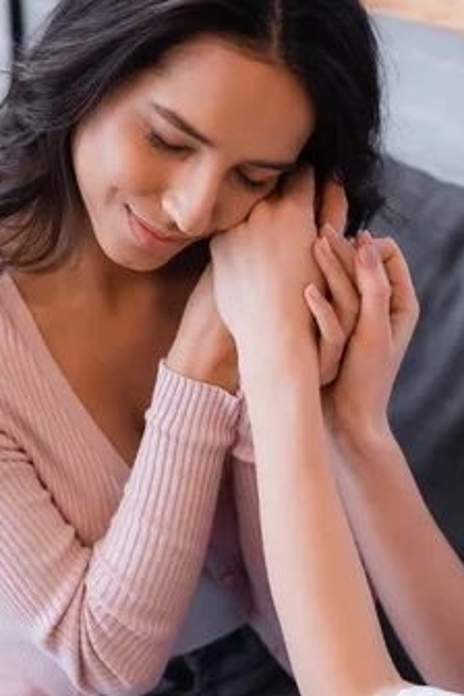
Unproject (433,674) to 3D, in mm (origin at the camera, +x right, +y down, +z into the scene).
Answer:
(172, 277, 1221)

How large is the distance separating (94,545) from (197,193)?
33 centimetres

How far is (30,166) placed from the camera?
114 cm

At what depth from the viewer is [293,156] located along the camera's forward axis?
109 centimetres

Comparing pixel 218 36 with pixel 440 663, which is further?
pixel 440 663

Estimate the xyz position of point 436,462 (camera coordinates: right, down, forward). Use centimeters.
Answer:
(21, 12, 145)

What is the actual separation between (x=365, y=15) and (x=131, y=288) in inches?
13.2

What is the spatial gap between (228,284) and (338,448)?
0.17 metres

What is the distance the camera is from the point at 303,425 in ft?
3.38

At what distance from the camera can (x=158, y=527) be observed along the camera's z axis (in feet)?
3.70

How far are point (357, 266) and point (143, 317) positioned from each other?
253 millimetres

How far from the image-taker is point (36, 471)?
1190 millimetres

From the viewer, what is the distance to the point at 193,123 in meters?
1.03

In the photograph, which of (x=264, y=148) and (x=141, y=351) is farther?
(x=141, y=351)

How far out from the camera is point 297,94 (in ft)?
3.44

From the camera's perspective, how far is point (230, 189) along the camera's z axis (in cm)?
109

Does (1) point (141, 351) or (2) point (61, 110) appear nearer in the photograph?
(2) point (61, 110)

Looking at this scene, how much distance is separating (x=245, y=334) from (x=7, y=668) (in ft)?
1.37

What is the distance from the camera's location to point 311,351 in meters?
1.06

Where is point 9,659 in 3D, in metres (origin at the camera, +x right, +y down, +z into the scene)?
(-0.20, 0.28, 1.28)

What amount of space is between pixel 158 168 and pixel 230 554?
0.42m
